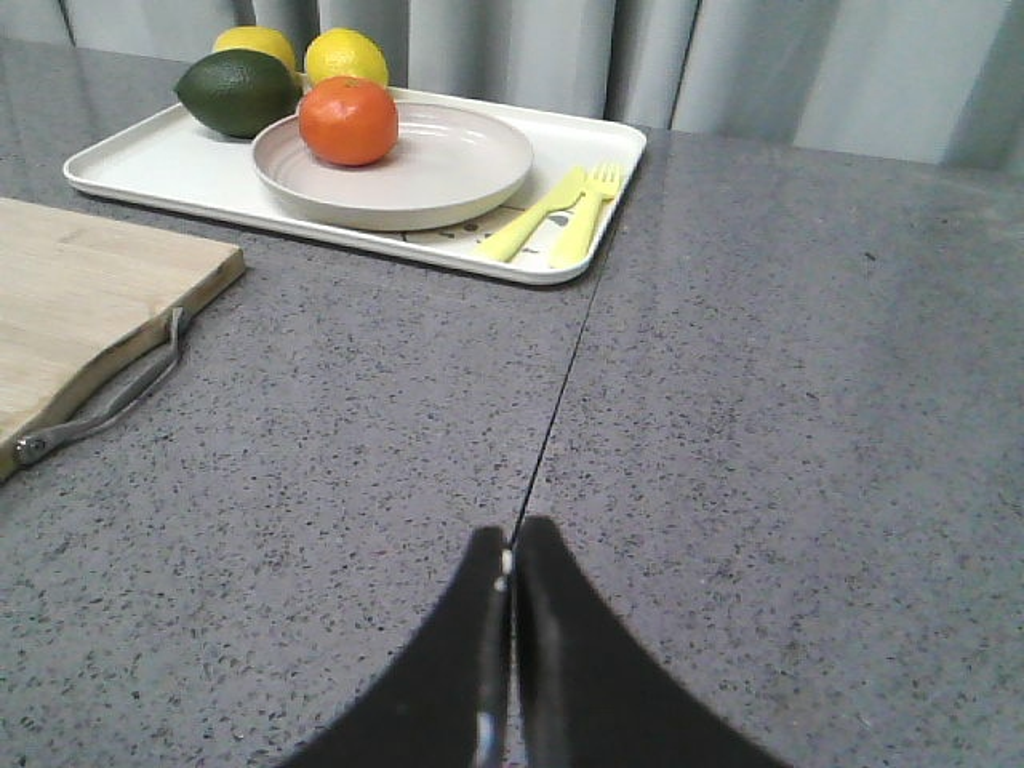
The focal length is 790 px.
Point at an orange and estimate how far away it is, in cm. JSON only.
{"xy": [346, 116], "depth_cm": 55.5}
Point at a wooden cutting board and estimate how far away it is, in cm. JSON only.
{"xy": [90, 284], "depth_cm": 42.9}
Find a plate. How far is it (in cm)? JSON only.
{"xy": [456, 164], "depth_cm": 61.4}
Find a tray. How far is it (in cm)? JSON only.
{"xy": [168, 164], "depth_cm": 58.9}
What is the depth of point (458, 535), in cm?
32.1
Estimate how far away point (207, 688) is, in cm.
26.5
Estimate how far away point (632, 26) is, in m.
0.682
